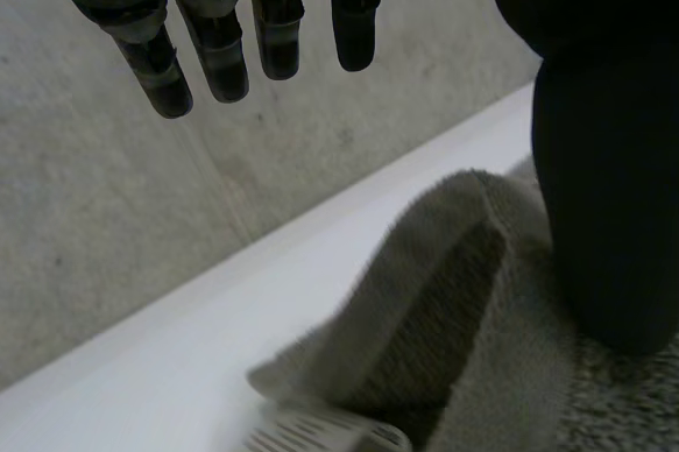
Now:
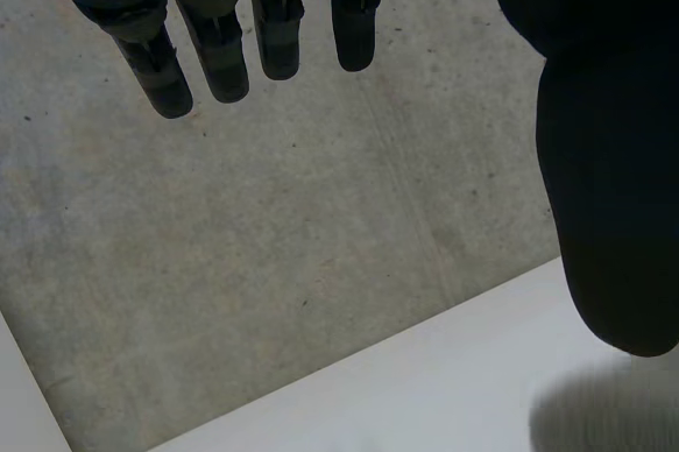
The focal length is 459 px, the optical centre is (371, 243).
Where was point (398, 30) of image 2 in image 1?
out of view
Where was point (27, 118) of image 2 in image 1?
out of view
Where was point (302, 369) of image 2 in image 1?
[151, 300]
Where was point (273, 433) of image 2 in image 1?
[111, 369]
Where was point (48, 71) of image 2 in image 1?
out of view
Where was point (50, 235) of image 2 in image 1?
out of view
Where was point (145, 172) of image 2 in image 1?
out of view
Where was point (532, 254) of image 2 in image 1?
[391, 144]
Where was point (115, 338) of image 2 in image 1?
out of view
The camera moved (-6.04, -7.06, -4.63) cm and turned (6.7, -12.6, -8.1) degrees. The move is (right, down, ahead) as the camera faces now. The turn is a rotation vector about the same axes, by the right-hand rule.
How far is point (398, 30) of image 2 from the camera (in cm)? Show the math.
Match in image 1: out of view, so can't triangulate
Depth by eye ≈ 67.9 cm
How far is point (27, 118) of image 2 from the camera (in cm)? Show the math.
Match in image 1: out of view, so can't triangulate
Depth by eye ≈ 58.0 cm
